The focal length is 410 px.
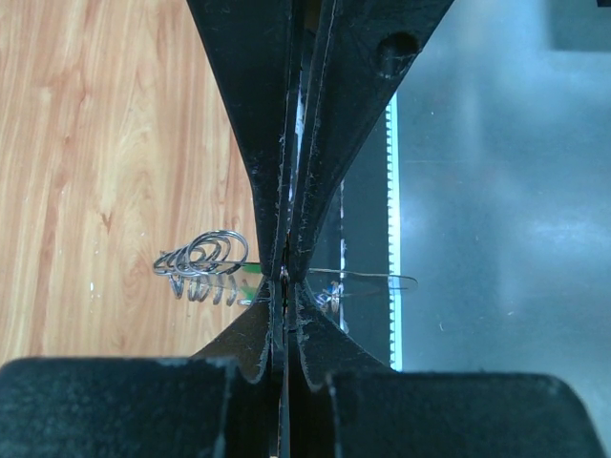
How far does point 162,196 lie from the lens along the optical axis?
1.536 feet

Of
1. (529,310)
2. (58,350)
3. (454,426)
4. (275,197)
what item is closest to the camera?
(454,426)

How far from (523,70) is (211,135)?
404mm

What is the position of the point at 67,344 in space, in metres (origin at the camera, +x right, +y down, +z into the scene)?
(-0.256, 0.124, 0.428)

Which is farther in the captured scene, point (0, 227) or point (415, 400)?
point (0, 227)

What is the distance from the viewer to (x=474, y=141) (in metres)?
0.511

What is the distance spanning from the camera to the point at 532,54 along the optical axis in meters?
0.542

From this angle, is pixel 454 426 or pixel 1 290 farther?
pixel 1 290

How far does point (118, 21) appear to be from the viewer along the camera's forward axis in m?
0.506

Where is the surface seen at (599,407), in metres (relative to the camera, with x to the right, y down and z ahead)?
(0.322, 0.197, 0.460)

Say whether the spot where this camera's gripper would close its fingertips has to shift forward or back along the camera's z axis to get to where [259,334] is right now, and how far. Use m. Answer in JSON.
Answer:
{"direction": "back", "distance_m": 0.061}

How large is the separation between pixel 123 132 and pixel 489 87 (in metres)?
0.454

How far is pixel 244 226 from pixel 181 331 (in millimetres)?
134

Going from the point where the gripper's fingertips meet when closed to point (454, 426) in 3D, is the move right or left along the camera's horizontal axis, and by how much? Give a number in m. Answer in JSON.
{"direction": "right", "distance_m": 0.019}

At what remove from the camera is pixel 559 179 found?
20.08 inches

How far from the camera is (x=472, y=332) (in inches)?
18.28

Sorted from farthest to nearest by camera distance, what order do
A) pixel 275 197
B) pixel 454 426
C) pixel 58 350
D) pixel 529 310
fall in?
1. pixel 529 310
2. pixel 58 350
3. pixel 275 197
4. pixel 454 426

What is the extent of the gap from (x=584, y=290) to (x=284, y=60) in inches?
20.94

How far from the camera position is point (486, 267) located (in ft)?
1.576

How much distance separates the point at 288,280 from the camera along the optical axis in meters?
0.130

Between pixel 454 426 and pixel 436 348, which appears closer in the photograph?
pixel 454 426

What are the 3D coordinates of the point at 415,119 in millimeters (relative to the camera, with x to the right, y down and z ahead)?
(134, -134, 510)

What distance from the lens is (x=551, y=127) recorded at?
0.523 meters

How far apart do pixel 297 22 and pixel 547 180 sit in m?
0.526

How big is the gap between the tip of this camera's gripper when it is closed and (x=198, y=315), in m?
0.325

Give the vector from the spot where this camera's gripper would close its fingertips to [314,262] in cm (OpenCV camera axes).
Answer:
(1.7, 1.9, 31.6)

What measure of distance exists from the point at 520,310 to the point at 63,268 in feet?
1.690
